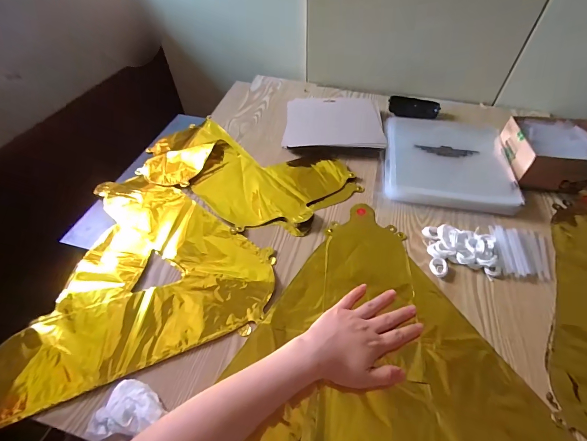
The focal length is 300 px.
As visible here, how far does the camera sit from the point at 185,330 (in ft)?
1.259

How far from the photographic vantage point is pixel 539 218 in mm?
495

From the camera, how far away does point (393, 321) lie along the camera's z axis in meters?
0.375

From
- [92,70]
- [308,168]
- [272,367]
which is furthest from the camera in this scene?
[92,70]

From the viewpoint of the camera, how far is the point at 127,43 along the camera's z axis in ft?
3.688

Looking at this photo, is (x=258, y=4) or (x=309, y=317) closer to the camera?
(x=309, y=317)

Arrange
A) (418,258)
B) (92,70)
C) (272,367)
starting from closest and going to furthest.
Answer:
1. (272,367)
2. (418,258)
3. (92,70)

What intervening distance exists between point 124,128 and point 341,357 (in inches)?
46.23

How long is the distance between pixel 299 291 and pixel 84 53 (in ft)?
3.496

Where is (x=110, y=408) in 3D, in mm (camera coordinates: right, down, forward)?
(-197, 203, 322)

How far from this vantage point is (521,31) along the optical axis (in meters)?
0.611

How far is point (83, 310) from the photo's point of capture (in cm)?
40.5

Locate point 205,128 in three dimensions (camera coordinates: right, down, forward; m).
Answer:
(-0.204, -0.212, 0.685)

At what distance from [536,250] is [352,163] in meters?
0.327

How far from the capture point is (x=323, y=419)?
32.1 centimetres

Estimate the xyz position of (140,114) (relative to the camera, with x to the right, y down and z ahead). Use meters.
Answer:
(-0.609, -0.421, 1.181)

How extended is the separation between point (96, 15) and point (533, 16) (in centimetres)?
121.6

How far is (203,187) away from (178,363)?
0.309 metres

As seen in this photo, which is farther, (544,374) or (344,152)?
(344,152)

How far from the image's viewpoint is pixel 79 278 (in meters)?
0.437

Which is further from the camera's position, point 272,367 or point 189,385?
point 189,385

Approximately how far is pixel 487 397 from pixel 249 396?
0.267 metres

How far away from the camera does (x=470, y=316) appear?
39.2cm
